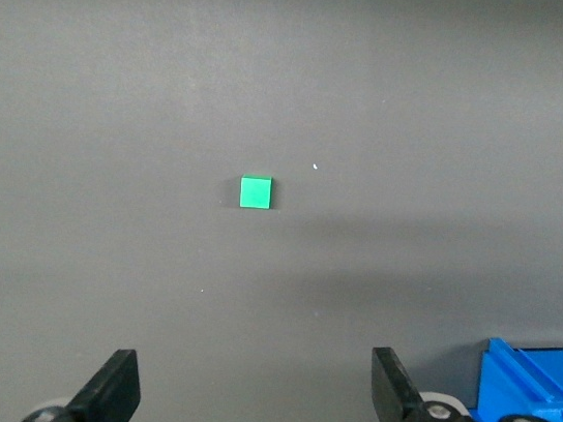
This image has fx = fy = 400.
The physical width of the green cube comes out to 3.8 centimetres.
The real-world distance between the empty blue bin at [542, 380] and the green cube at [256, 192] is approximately 41.1 centimetres.
